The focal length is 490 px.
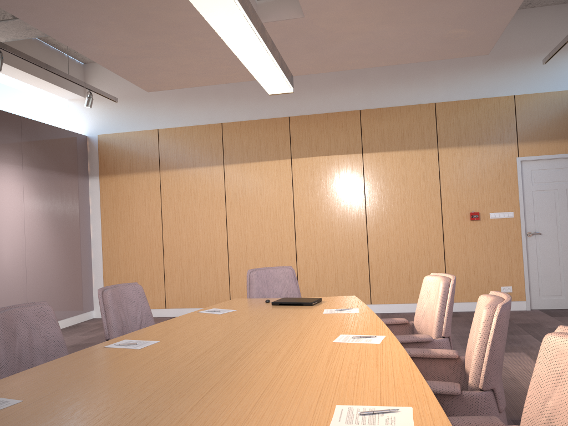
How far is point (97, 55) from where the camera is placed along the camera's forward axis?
4.80 meters

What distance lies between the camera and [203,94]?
788 cm

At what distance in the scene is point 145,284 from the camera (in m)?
7.98

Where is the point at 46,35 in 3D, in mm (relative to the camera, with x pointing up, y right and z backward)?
(2110, -2822, -5839)

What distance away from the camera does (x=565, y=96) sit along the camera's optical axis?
6.85 metres

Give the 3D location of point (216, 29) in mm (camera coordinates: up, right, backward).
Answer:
(983, -363, -2629)

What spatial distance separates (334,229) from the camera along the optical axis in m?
7.43

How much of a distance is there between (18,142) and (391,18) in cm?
515

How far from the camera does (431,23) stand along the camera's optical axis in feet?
14.6

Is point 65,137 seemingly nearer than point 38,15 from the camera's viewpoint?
No

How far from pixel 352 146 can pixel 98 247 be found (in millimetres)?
4465

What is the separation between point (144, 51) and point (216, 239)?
3617 mm

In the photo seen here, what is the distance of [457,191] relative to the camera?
7.10m

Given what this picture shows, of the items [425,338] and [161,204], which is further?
[161,204]

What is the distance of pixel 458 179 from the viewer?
7103mm

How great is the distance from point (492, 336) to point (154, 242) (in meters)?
6.62

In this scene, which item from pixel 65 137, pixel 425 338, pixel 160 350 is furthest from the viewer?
pixel 65 137

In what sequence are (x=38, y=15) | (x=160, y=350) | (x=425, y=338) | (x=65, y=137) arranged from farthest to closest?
(x=65, y=137) → (x=38, y=15) → (x=425, y=338) → (x=160, y=350)

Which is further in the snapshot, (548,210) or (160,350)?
(548,210)

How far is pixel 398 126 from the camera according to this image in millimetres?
7279

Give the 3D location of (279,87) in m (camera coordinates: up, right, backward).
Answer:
(0.96, -0.04, -3.77)

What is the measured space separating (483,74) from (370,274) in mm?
3326

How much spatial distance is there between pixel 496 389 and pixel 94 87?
5.78 meters
